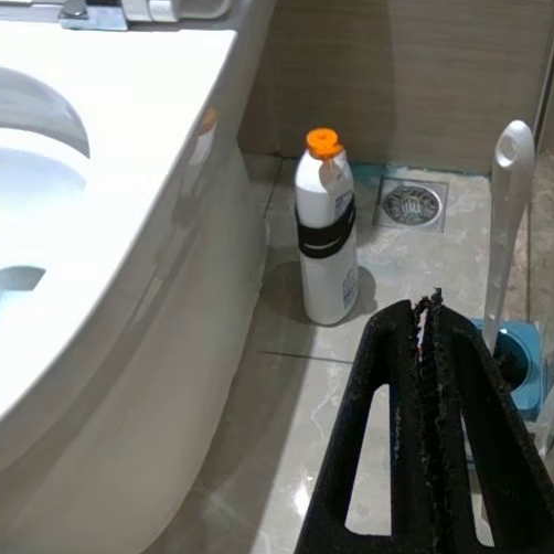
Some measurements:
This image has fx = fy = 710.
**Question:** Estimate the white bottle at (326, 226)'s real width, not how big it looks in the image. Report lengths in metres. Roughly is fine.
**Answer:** 0.07

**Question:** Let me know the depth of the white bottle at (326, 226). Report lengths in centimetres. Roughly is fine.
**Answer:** 77

